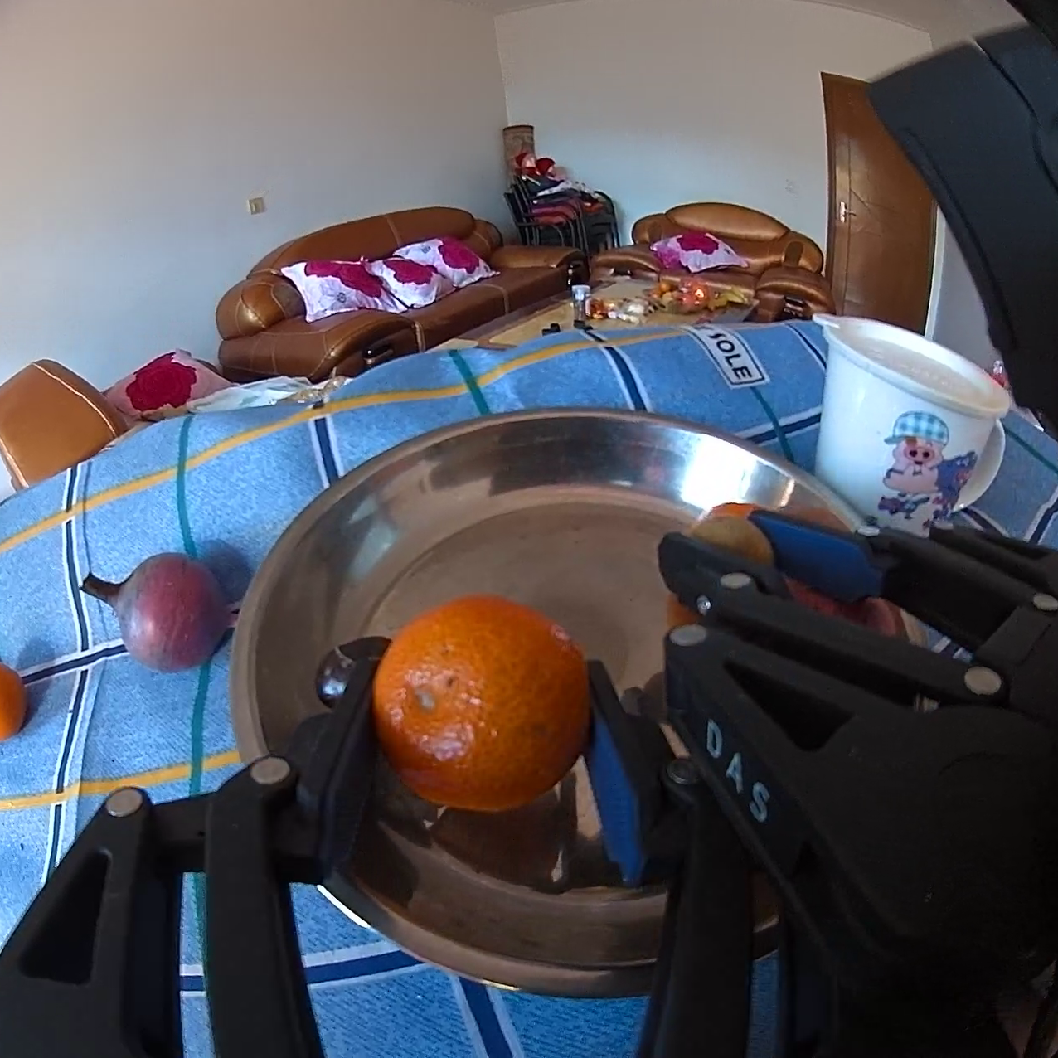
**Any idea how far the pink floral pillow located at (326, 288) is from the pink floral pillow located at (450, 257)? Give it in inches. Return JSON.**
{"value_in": 34.3}

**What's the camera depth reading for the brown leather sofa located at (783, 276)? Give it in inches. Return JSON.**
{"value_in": 90.9}

